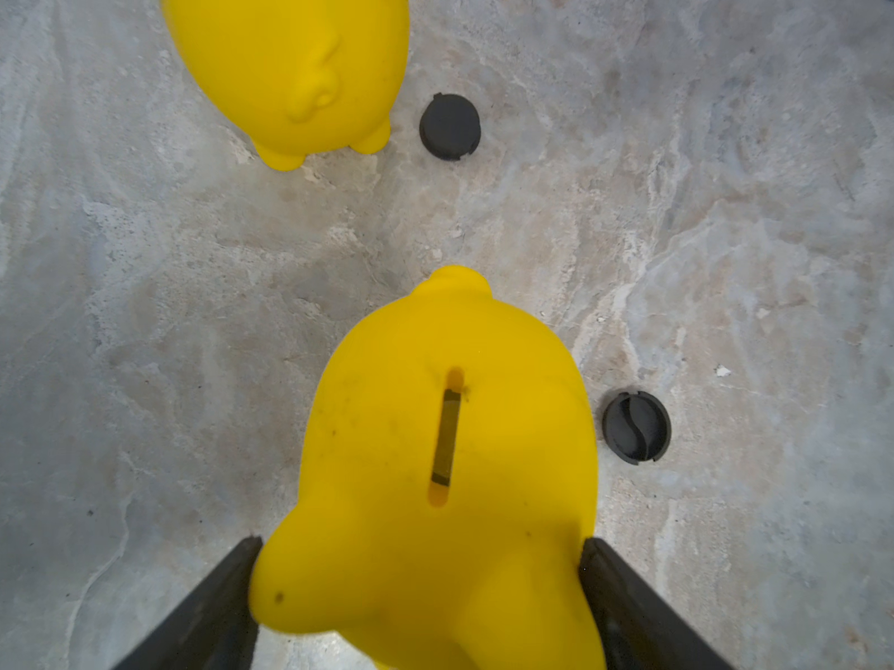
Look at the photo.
Distance from the jaw tips to the piggy bank at pixel 297,66 along the approach axis? 9.5 cm
how much to nudge the hand left or right for the piggy bank at pixel 297,66 left by 4.5 cm
